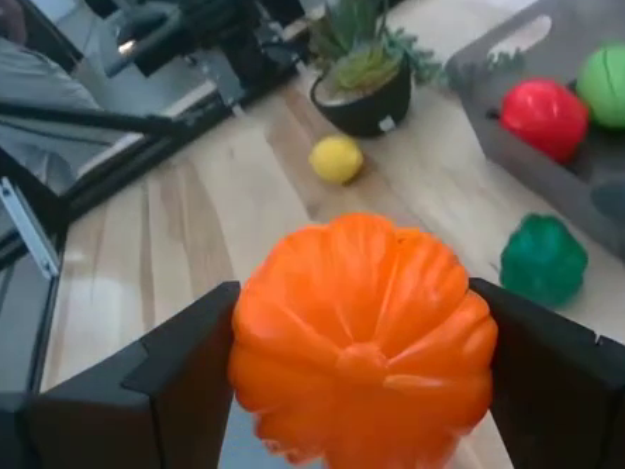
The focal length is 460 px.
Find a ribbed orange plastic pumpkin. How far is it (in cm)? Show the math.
Position in the image: (368, 330)
Opposite edges: (234, 332), (492, 352)
Span in the image = sqrt((492 - 234)**2 + (352 - 332)**2) = 259 px
Physical span ~ 5.0 cm
Depth = focal length * physical span / span in the image = 460 * 5.0 / 259 = 8.9 cm
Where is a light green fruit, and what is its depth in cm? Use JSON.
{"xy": [618, 82], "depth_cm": 30.0}
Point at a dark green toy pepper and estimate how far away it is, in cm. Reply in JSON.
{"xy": [542, 257], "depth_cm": 24.8}
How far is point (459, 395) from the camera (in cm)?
8.3
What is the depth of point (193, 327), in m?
0.079
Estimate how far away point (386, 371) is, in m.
0.082
